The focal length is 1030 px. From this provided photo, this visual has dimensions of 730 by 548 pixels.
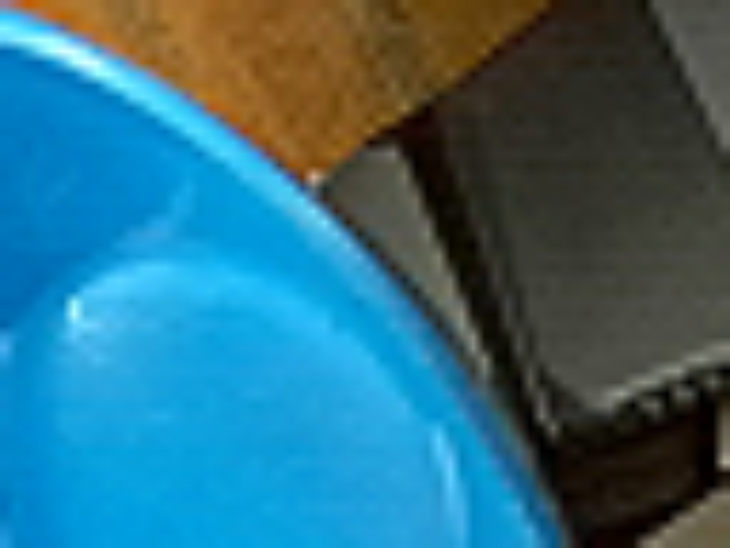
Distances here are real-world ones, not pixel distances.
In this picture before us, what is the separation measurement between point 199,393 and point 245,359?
0.038ft

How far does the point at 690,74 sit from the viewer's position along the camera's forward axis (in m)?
0.523

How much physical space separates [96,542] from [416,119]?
544mm

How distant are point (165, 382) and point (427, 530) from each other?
0.053 m

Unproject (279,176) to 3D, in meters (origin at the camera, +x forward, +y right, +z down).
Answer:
(0.108, -0.009, -0.010)

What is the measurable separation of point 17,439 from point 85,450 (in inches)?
0.55

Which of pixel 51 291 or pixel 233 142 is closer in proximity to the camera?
pixel 233 142

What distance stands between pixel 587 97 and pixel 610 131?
0.090 ft

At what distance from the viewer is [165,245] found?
16.8 cm

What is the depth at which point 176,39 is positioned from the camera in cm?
118.1

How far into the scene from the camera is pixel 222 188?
0.472 feet

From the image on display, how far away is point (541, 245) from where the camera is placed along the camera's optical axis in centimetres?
63.5

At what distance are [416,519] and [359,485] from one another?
0.011 metres

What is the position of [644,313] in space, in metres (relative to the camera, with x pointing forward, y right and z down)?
(0.583, 0.160, 0.023)

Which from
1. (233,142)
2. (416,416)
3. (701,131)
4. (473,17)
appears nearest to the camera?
(233,142)

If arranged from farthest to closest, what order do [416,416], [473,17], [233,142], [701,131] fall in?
[473,17], [701,131], [416,416], [233,142]

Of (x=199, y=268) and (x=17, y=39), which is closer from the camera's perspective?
(x=17, y=39)

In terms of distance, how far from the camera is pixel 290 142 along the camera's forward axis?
1104 mm

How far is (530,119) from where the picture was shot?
2.110 ft

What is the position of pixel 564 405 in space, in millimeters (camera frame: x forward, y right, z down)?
(637, 125, 82)

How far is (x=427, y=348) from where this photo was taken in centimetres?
10.8

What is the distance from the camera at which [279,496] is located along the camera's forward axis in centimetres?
17.2

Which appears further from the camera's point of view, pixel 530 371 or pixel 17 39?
pixel 530 371
